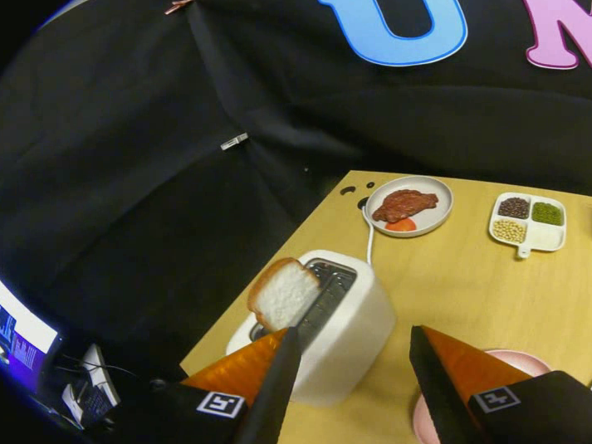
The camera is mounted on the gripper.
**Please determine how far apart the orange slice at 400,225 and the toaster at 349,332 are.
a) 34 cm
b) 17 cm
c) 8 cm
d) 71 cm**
a

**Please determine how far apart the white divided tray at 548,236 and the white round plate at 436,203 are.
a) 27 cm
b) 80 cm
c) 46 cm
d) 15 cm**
a

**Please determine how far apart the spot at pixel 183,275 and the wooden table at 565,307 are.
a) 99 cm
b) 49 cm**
a

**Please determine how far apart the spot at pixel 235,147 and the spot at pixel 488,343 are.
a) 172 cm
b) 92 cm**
b

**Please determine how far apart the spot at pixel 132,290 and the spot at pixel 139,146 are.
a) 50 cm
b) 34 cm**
a

